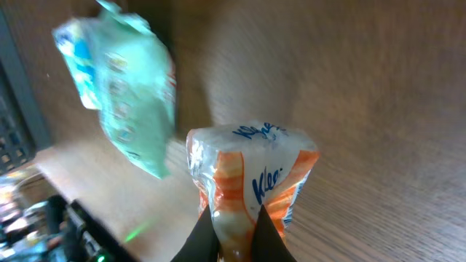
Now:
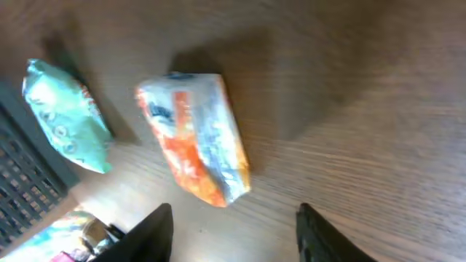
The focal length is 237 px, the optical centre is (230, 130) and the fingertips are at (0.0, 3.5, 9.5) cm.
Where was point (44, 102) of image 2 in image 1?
[124, 71]
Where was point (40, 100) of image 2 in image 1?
[122, 67]
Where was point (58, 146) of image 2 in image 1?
[110, 129]
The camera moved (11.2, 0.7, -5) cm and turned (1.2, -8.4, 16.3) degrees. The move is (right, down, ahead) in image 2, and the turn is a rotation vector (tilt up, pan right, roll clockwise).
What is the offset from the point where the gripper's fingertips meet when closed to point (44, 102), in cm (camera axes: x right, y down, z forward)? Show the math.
Match in image 1: (124, 71)
Lens distortion: small
Without the rotation = (124, 71) rotated by (-1.2, 8.4, -16.3) degrees = (153, 105)
Shift in x = 153 - 44 = 109 px
Pixels from centre = 153 - 230 = -77 px
Depth = (focal length * move right - pixels from centre * move ahead) / shift = (237 * 11.2 - (-77) * (-5)) / 109 = (2654.4 - 385) / 109 = 2269.4 / 109 = 20.8 cm
Right of the camera ≈ -16.6 cm
Down from the camera ≈ -2.4 cm
From the fingertips = (right, down, depth) - fingertips = (-16.6, -2.4, 20.8) - (0.0, 3.5, 9.5) = (-16.6, -5.9, 11.3) cm
Between the fingers? no
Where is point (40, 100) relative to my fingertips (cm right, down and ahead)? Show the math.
Match in image 1: (122, 67)
Lens distortion: small
Without the rotation = (122, 67) rotated by (-1.2, 8.4, -16.3) degrees = (150, 102)
Shift in x = 150 - 40 = 110 px
Pixels from centre = 150 - 230 = -80 px
Depth = (focal length * move right - pixels from centre * move ahead) / shift = (237 * 11.2 - (-80) * (-5)) / 110 = (2654.4 - 400) / 110 = 2254.4 / 110 = 20.5 cm
Right of the camera ≈ -16.7 cm
Down from the camera ≈ -2.6 cm
From the fingertips = (right, down, depth) - fingertips = (-16.7, -2.6, 20.5) - (0.0, 3.5, 9.5) = (-16.7, -6.1, 11.0) cm
Between the fingers? no
